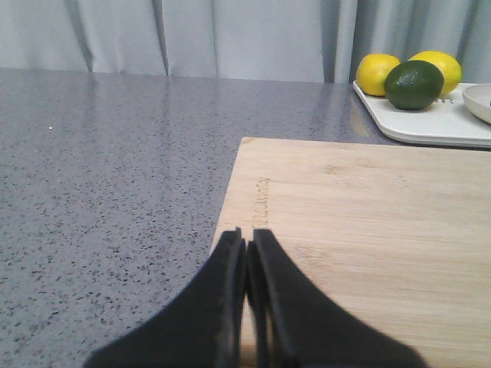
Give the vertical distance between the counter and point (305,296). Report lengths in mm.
91 millimeters.
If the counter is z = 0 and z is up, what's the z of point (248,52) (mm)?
45 millimeters.
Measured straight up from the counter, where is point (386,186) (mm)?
16 millimeters.
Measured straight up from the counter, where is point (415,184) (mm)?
16 millimeters.
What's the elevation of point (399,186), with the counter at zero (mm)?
16 millimeters.
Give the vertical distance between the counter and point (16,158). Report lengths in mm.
0 millimeters.
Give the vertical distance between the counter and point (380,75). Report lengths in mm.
38 millimeters.
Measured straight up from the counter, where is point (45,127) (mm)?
0 millimeters.
